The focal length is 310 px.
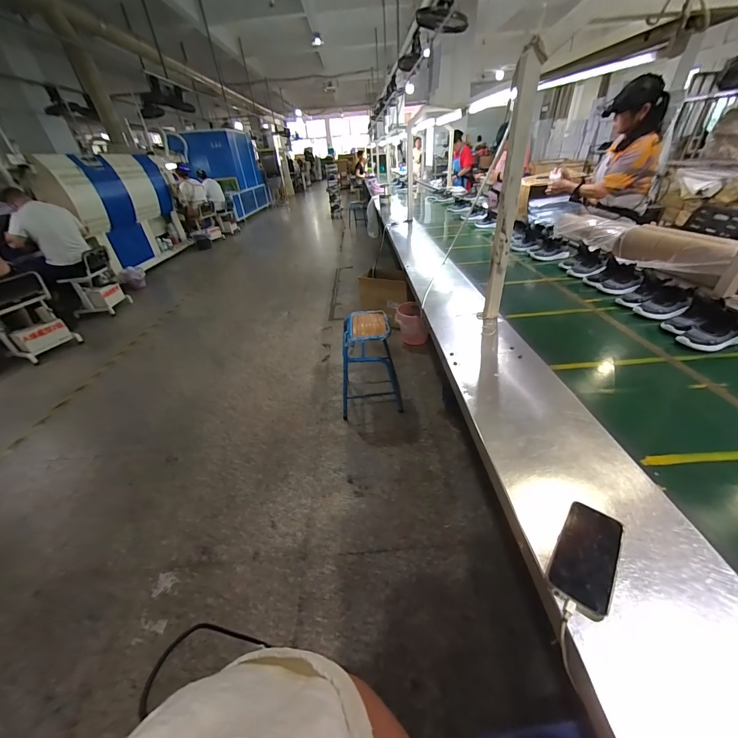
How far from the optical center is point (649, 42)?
0.76 m

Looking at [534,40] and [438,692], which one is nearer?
[534,40]

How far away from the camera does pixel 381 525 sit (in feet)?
4.01

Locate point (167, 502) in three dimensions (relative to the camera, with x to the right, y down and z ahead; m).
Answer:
(-0.916, 0.607, 1.411)

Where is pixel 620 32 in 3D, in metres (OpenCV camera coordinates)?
(0.788, -1.057, 0.974)

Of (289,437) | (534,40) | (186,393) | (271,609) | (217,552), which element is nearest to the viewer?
(534,40)

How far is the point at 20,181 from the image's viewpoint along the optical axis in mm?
1492

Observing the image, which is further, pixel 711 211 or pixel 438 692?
pixel 711 211

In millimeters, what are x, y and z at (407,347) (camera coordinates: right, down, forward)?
(257, -146, 2075)

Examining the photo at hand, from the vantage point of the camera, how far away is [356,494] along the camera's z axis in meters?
1.34

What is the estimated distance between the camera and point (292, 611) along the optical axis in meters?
1.02

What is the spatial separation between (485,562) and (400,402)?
0.82 m

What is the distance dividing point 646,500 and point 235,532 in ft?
4.30

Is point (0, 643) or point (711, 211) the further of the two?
point (711, 211)

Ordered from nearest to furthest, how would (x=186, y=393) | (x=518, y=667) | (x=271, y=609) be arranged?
1. (x=518, y=667)
2. (x=271, y=609)
3. (x=186, y=393)

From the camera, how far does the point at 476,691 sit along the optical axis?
0.87 meters

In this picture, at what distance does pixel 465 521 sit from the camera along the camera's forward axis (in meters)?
1.20

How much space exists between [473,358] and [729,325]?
70.9 centimetres

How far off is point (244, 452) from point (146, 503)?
1.471ft

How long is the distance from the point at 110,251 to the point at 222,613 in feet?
7.67

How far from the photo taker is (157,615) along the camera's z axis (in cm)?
104.5

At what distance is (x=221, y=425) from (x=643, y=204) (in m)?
2.48

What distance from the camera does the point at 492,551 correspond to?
108.5 cm
